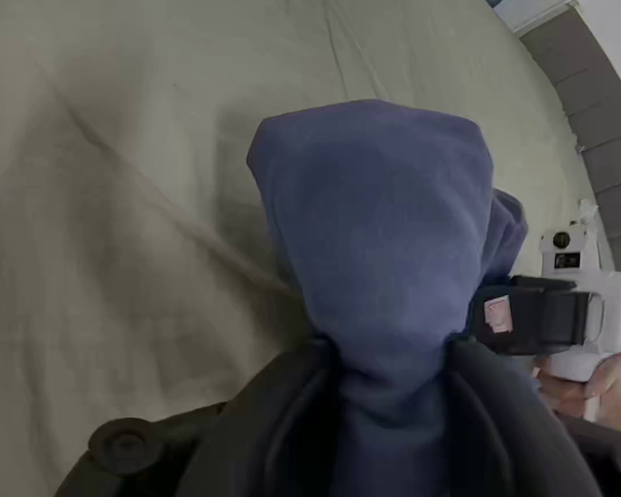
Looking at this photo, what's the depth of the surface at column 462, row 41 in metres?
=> 0.387 metres
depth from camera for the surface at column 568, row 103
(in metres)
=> 0.823 metres
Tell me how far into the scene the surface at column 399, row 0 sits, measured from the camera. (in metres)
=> 0.287 metres
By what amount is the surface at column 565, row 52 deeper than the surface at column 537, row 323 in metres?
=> 0.657 metres
